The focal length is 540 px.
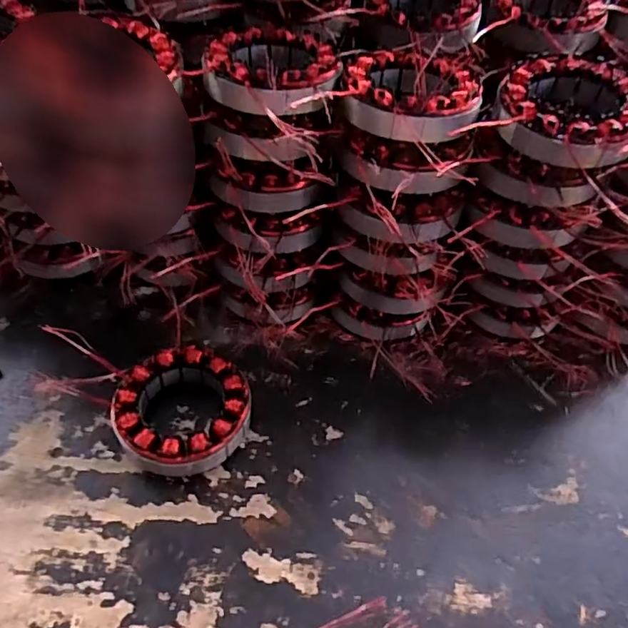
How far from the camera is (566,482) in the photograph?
0.367 metres

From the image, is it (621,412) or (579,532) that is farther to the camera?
(621,412)

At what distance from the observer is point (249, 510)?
13.34 inches

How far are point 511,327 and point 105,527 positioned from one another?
1.056ft

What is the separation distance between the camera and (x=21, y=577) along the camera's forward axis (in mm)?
302

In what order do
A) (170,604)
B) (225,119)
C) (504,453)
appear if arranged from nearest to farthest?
(170,604), (225,119), (504,453)

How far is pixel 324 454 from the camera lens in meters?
0.368

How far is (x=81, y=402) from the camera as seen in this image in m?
0.380

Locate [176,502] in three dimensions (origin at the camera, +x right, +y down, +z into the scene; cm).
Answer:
(-8.7, 11.9, 34.0)

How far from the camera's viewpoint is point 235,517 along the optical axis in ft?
1.102

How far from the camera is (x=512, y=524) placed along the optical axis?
346 mm

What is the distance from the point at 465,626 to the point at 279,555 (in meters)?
0.112

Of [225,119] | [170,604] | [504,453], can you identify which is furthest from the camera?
[504,453]

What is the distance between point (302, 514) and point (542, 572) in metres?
0.149

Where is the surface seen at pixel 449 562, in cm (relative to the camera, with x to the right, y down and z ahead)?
(8.2, 15.0, 32.7)

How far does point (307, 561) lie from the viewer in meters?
0.321

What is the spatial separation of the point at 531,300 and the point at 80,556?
1.137 ft

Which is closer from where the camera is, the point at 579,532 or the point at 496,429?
the point at 579,532

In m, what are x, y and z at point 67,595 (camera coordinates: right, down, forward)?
(-0.136, 0.155, 0.298)

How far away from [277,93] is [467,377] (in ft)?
0.809

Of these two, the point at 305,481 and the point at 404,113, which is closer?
the point at 404,113

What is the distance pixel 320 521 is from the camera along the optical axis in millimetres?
338

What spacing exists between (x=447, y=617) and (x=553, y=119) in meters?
0.290
